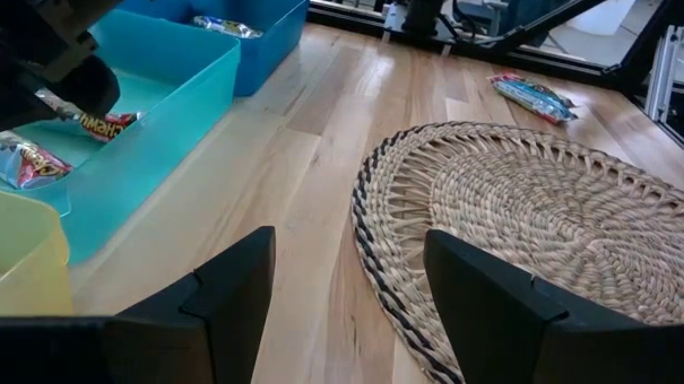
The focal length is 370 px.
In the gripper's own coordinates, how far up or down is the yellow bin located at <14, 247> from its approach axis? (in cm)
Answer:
Shift 3.3 centimetres down.
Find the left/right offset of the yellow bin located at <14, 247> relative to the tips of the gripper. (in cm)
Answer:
I'd say 16.0 centimetres to the left.
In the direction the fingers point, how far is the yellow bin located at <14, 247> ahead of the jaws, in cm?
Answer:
Roughly 5.7 centimetres.
